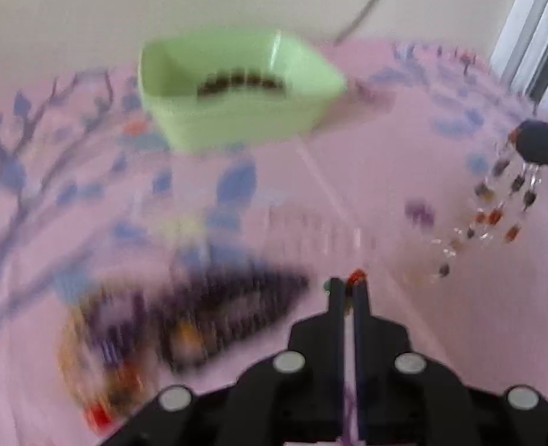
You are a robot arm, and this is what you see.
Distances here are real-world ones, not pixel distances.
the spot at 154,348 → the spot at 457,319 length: 7 inches
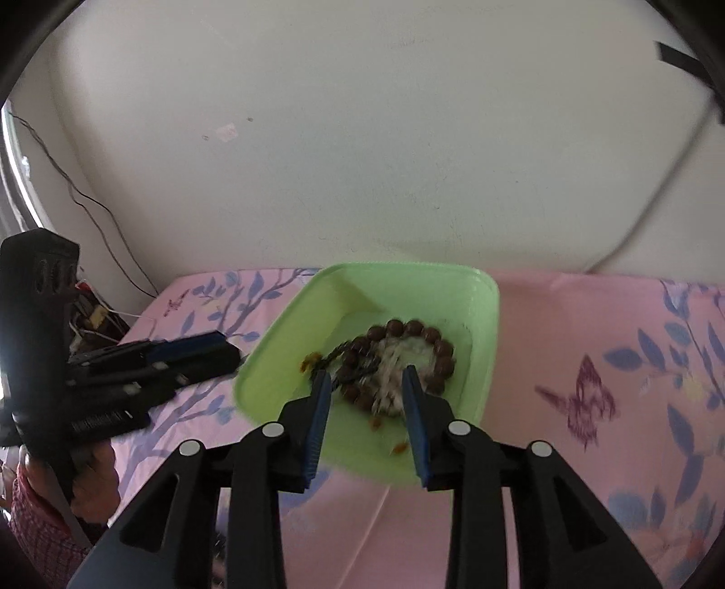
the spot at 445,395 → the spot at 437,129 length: 8 inches
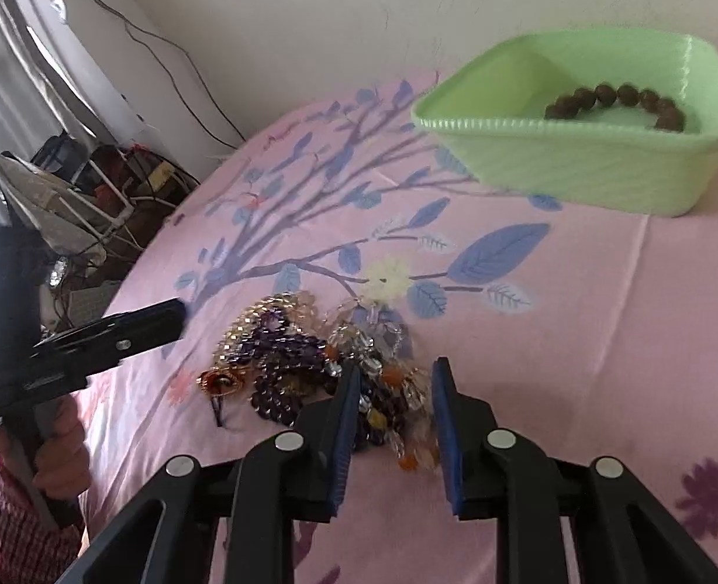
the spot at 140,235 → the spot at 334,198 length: 24 inches
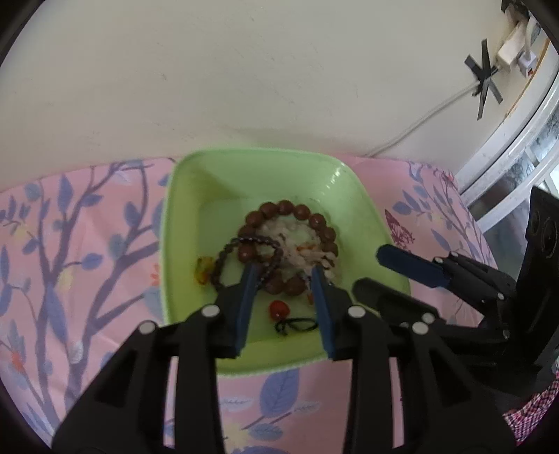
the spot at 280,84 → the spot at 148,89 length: 5 inches
